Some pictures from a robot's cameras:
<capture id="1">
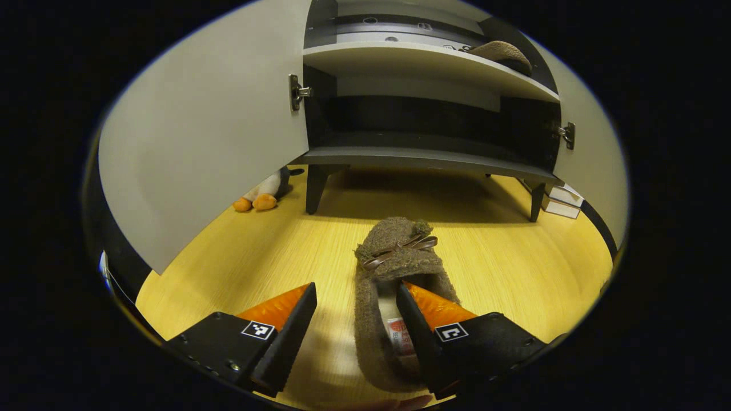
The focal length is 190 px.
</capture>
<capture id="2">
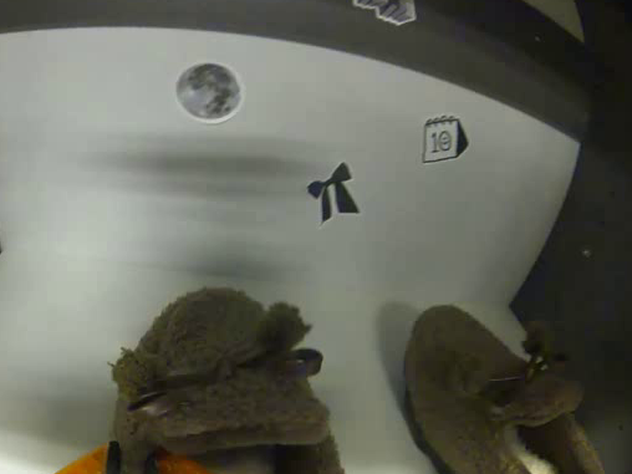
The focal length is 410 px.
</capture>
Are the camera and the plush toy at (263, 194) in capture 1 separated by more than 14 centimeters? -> Yes.
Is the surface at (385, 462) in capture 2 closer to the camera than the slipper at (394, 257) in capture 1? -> No.
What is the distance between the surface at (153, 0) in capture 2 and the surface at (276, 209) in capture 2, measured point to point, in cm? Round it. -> Approximately 19 centimeters.
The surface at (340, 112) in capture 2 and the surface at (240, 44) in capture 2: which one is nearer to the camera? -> The surface at (240, 44) in capture 2.
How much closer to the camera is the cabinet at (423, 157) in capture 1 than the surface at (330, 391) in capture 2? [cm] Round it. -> 3 centimeters.
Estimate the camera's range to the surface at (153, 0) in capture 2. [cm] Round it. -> Approximately 20 centimeters.
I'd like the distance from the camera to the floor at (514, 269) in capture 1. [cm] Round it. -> Approximately 18 centimeters.
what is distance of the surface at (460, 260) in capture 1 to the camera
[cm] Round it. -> Approximately 21 centimeters.
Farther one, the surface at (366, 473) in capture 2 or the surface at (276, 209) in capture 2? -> The surface at (276, 209) in capture 2.
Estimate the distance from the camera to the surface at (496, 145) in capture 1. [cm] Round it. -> Approximately 37 centimeters.
